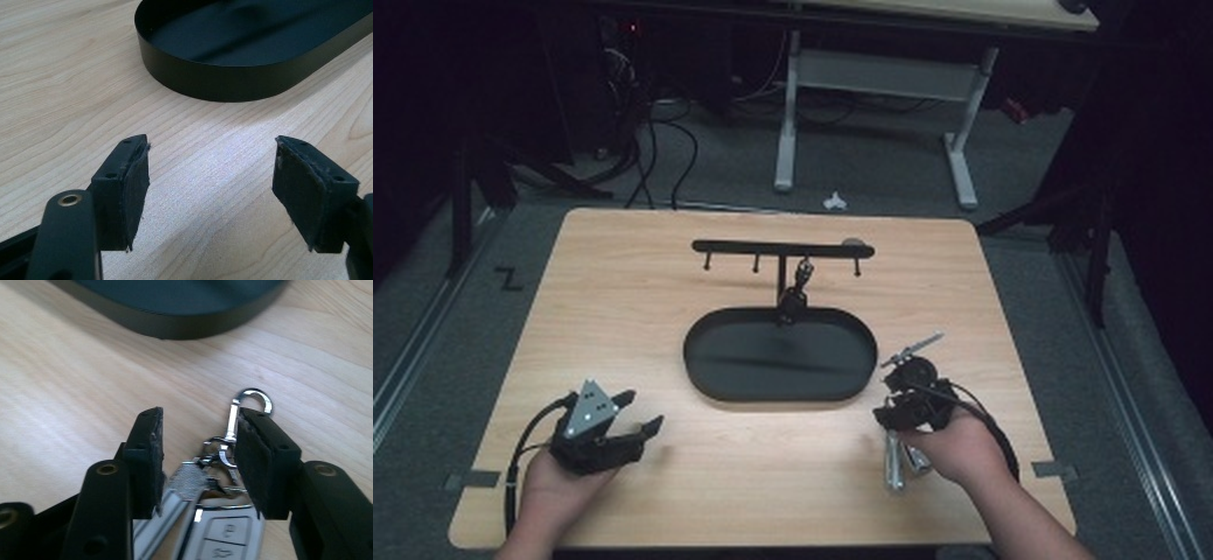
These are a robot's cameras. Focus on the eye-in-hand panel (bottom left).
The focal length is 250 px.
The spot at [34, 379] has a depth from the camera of 0.141 m.
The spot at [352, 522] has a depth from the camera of 0.053 m.
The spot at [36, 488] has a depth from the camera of 0.137 m.
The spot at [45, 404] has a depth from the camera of 0.140 m.
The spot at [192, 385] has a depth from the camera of 0.142 m.
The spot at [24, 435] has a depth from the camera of 0.139 m.
